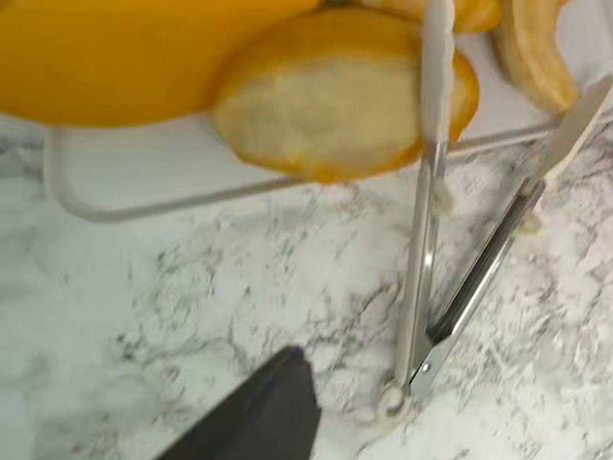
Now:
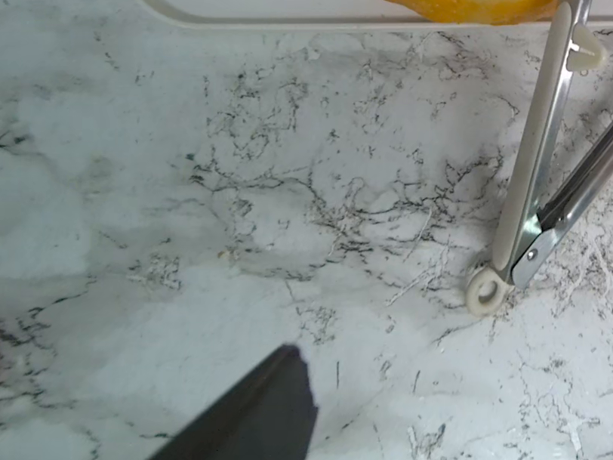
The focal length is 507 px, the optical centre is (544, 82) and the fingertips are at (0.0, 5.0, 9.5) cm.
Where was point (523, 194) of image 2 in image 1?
[411, 319]
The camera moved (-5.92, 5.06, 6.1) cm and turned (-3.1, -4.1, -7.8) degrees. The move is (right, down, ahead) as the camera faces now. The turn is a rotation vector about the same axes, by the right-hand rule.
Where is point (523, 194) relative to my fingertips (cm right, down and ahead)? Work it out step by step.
In image 1: (411, 319)
Lens distortion: small
Corrected for the turn = (411, 319) rotated by (3.1, 4.1, 7.8) degrees = (424, 266)
Parallax in x = 424 - 523 = -99 px
Pixels from centre = 424 - 544 = -120 px
Depth = (focal length * move right - pixels from centre * move ahead) / parallax = (507 * (-5.92) - (-120) * 6.1) / (-99) = (-3001.44 - (-732)) / (-99) = -2269.44 / (-99) = 22.9 cm
Right of the camera: about -1.0 cm
Down from the camera: about 4.7 cm
Offset = (right, down, depth) - fingertips = (-1.0, 4.7, 22.9) - (0.0, 5.0, 9.5) = (-1.0, -0.3, 13.4) cm
Between the fingers? no
